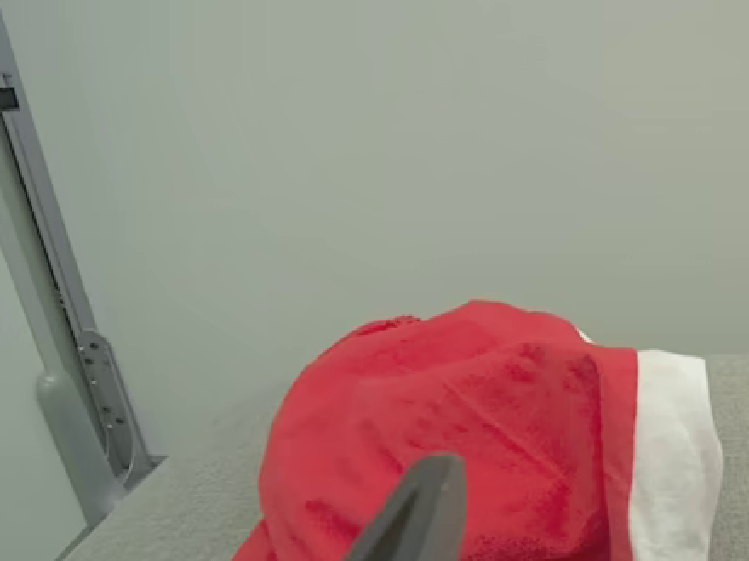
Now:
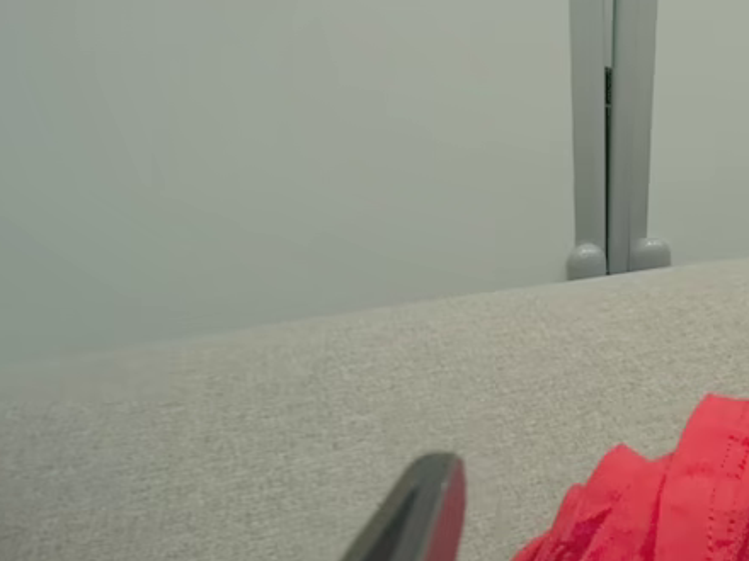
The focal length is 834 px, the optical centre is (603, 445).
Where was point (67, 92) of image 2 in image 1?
[605, 166]
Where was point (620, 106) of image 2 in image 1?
out of view
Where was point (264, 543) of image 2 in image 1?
out of view
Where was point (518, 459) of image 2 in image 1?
out of view
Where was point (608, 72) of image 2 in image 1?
out of view
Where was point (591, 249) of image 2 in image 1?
out of view
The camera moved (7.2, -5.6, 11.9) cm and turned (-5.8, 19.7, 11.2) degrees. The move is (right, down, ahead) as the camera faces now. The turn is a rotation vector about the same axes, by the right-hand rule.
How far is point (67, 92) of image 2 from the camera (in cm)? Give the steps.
Same point in image 1: (605, 166)
Lens distortion: too large to triangulate
Depth ~ 59.7 cm
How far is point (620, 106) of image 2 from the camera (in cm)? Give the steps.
Same point in image 1: out of view, so can't triangulate
Depth ~ 74.5 cm
